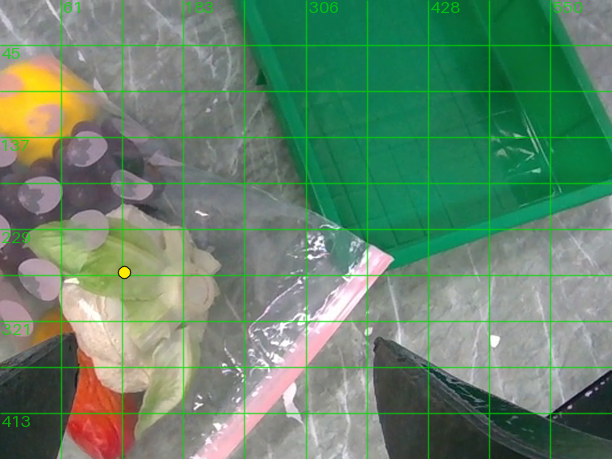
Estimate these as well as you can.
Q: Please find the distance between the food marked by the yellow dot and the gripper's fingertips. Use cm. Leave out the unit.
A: 16.1
